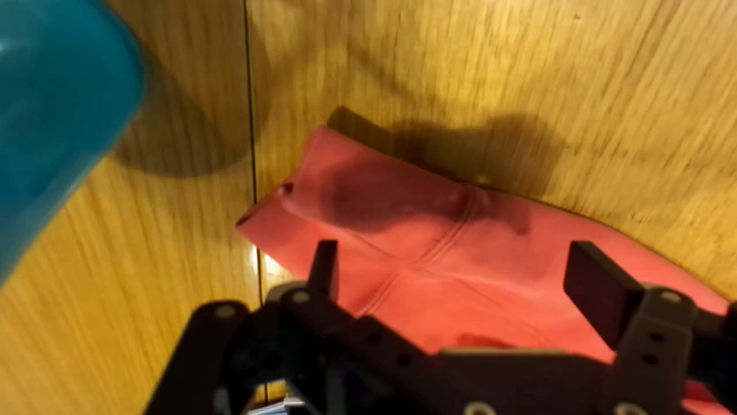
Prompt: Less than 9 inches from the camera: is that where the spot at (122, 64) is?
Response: yes

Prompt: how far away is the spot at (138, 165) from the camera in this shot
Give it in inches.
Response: about 7.8 inches

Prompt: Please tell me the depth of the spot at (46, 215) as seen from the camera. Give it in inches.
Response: about 4.3 inches

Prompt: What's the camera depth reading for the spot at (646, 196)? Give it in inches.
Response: about 8.0 inches

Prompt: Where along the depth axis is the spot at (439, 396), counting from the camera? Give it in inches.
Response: about 2.9 inches

